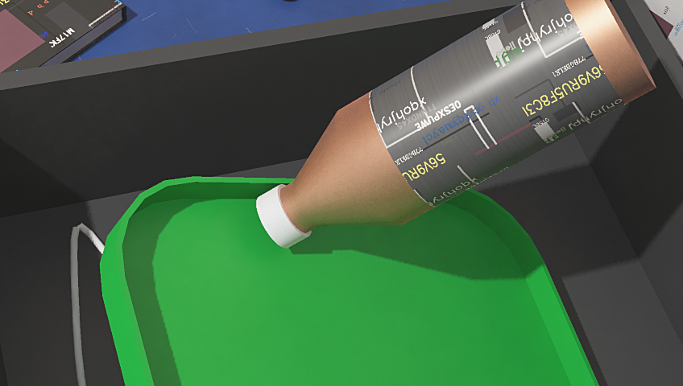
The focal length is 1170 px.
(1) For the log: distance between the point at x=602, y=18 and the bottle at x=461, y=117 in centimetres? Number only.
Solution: 7.5
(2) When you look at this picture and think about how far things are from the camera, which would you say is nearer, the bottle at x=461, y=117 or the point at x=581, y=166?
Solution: bottle at x=461, y=117
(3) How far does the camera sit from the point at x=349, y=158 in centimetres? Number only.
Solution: 54.8
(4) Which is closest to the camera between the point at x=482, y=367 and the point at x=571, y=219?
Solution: point at x=482, y=367
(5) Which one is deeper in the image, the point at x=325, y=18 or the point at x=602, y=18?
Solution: point at x=325, y=18
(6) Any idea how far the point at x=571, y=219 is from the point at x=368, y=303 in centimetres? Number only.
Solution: 18.2
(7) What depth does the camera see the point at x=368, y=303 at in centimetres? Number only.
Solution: 61.0
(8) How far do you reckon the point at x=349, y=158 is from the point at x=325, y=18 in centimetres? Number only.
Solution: 27.4
